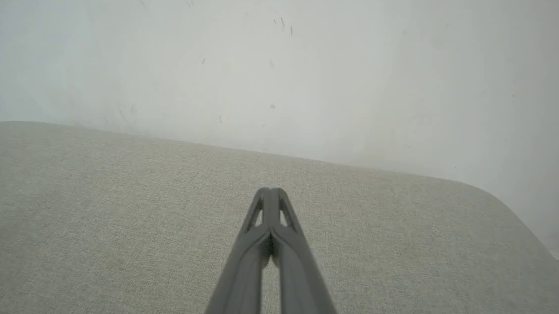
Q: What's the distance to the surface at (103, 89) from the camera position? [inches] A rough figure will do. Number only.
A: 23
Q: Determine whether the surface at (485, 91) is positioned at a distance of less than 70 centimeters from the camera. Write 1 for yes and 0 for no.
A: 1
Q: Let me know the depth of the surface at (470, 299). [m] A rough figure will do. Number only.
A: 0.24
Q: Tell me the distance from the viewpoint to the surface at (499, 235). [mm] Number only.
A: 333
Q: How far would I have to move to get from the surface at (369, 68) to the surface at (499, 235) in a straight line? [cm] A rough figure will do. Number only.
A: 34
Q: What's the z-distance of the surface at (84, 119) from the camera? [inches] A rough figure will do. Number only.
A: 25
